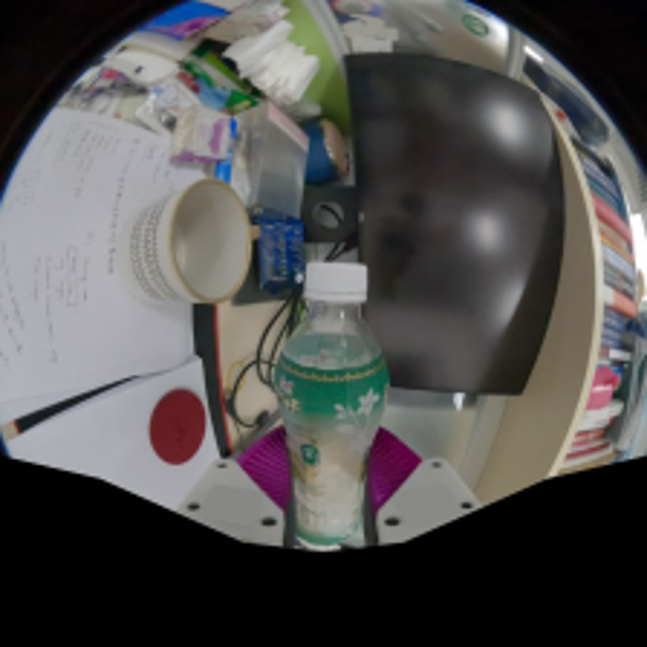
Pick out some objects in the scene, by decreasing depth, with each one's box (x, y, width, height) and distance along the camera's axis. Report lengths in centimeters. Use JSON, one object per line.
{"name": "blue tape roll", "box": [303, 121, 35, 64], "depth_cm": 36.7}
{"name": "clear plastic box", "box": [237, 101, 72, 116], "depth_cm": 25.1}
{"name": "black monitor", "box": [347, 55, 216, 341], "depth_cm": 24.4}
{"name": "white paper cup", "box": [116, 179, 141, 124], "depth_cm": 20.1}

